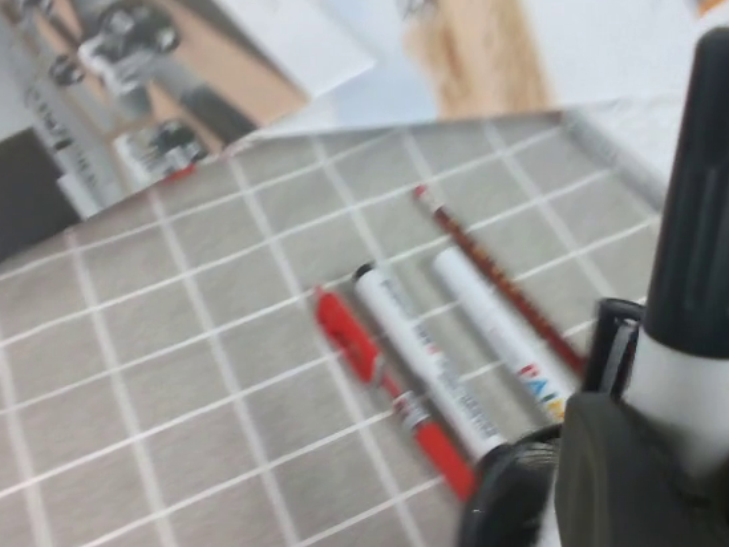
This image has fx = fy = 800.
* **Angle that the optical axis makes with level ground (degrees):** 55
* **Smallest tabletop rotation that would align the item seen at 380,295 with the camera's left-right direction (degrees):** 60
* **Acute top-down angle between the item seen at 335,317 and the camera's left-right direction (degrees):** 55
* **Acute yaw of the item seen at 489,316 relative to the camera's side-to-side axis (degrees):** 60
